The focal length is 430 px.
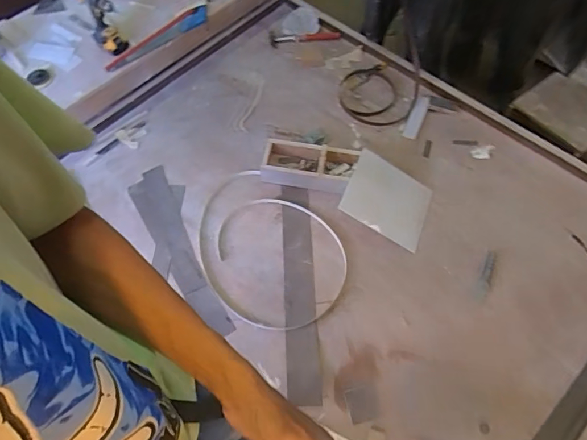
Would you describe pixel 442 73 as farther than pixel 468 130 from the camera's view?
Yes

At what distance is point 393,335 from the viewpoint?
1.416 metres

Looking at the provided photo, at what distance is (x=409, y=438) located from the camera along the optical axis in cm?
116.6

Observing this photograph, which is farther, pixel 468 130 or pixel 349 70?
pixel 349 70

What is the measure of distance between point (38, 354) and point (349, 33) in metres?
2.076

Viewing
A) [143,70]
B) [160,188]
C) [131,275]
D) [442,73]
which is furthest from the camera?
[442,73]

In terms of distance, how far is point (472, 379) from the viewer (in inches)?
52.31

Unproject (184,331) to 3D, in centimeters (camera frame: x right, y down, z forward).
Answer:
(-10.1, 10.4, 39.7)

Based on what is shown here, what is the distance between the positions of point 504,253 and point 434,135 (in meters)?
0.560

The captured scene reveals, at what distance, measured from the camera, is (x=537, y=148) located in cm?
179.0

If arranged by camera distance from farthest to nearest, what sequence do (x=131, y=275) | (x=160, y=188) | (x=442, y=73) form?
(x=442, y=73), (x=160, y=188), (x=131, y=275)

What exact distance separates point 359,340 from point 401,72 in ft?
3.876

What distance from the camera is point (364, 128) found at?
5.844 feet

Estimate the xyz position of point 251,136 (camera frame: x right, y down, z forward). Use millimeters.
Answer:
(-172, -342, 1758)

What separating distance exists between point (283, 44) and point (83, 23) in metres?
0.864

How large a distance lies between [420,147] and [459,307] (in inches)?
25.91

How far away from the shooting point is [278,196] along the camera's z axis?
62.82 inches

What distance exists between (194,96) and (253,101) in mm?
278

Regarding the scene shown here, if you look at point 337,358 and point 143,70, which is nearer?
point 337,358

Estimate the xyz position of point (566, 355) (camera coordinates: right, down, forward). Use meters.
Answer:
(0.860, 0.425, 1.348)

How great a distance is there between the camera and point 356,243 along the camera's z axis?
59.40 inches

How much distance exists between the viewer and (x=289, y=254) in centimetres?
153.0

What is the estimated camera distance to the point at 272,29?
2067 millimetres
